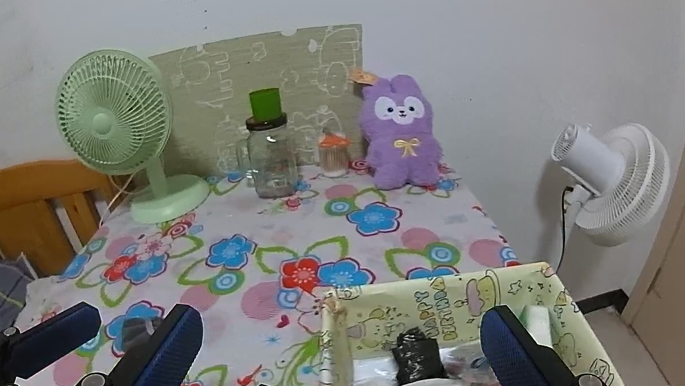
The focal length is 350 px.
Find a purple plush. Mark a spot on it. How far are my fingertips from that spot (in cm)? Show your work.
Where the fingertips would meet: at (343, 307), depth ≈ 12.9 cm
Purple plush: at (395, 118), depth ≈ 59.1 cm
Ahead = object depth − fingertip depth = 59.1 − 12.9 = 46.2 cm
Right of the fingertips ≈ 9.4 cm
Down from the fingertips ≈ -19.5 cm
Distance = √(ahead² + right² + down²) = √(46.2² + 9.4² + (-19.5)²) = 51.0 cm
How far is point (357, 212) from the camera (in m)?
0.550
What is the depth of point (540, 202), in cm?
81.5
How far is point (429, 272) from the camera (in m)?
0.416
